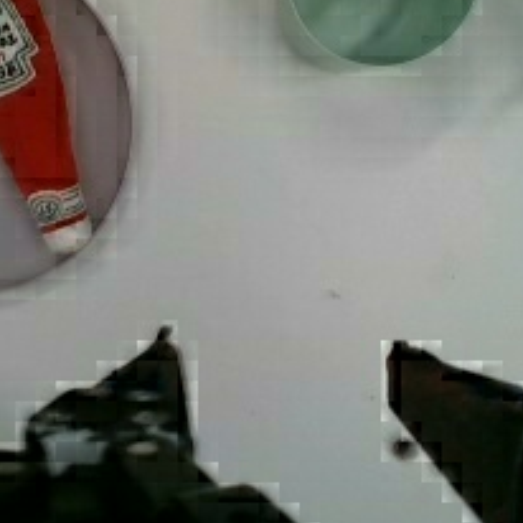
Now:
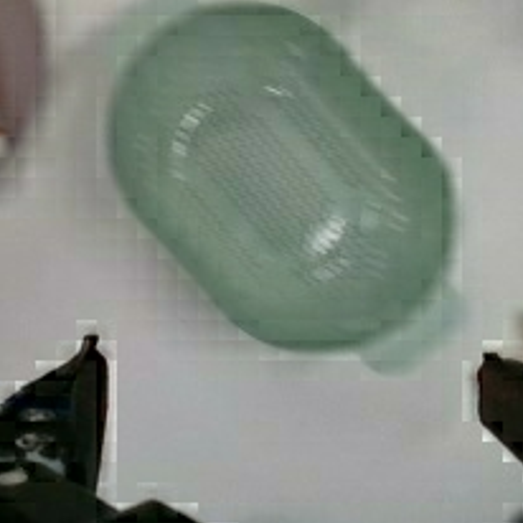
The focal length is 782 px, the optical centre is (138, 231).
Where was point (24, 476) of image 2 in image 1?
on the gripper
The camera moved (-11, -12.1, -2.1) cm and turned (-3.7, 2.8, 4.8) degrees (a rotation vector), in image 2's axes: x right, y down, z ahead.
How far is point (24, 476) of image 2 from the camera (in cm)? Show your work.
Match in image 1: it moves with the camera, so can't triangulate
Estimated depth: about 10.1 cm
